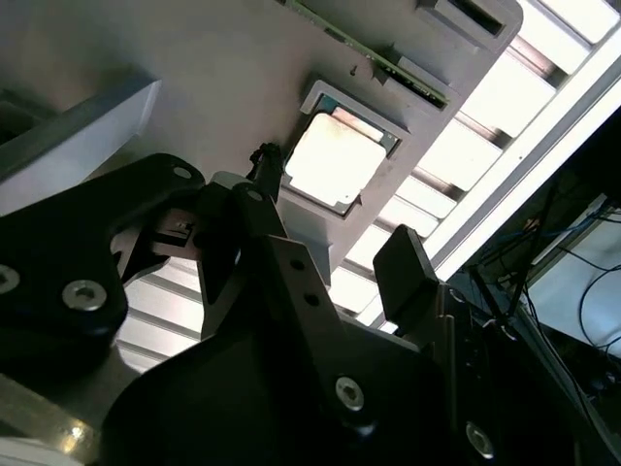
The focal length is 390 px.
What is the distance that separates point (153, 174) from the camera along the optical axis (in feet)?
0.34

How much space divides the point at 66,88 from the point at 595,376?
6.636ft

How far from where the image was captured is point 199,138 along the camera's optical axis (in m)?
0.21

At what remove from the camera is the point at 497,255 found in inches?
47.73

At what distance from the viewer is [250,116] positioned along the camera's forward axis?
20.5 centimetres

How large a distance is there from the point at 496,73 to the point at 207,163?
0.16m

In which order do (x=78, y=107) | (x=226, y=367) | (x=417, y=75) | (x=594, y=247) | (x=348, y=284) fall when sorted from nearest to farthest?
(x=226, y=367) → (x=78, y=107) → (x=417, y=75) → (x=348, y=284) → (x=594, y=247)

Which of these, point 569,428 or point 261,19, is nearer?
point 569,428

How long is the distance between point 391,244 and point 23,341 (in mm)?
127

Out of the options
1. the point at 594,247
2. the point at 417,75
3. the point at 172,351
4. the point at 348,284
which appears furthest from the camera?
the point at 594,247

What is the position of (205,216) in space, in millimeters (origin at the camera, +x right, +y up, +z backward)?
(-29, 4, -107)

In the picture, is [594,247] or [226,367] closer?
[226,367]

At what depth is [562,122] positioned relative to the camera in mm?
214

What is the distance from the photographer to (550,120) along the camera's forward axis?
214mm

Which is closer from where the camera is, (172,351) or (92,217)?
(92,217)

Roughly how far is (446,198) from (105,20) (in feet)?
0.68

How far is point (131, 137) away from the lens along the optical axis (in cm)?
21.0

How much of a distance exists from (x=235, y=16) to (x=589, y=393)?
2.07 meters

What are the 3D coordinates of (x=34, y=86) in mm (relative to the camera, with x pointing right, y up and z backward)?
(-142, 74, -196)

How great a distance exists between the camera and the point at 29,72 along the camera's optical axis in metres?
0.19

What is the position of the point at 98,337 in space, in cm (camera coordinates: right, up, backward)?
(-3.4, -1.7, -6.2)

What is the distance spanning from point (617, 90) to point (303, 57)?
0.555 ft

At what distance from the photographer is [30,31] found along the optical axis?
0.597ft
